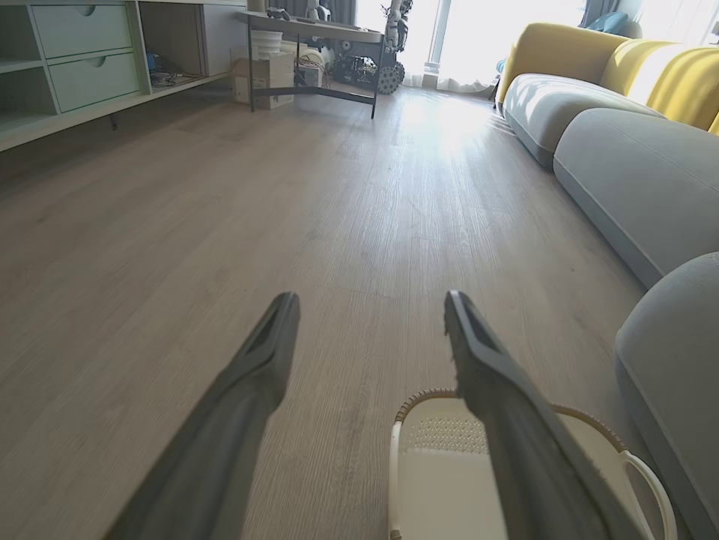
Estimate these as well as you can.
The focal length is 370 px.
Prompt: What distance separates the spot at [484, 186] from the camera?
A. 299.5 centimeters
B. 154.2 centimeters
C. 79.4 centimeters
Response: B.

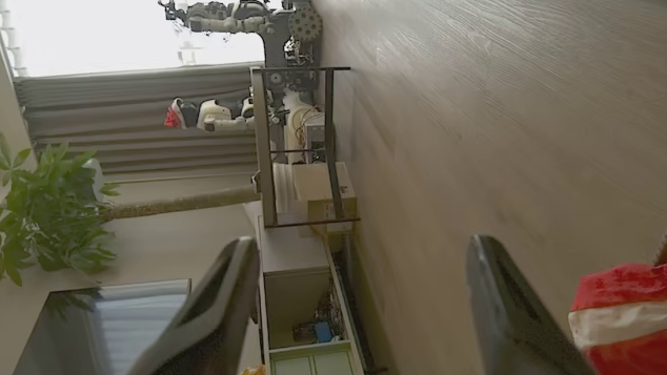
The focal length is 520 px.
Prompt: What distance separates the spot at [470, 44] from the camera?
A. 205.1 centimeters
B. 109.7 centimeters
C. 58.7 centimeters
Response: B.

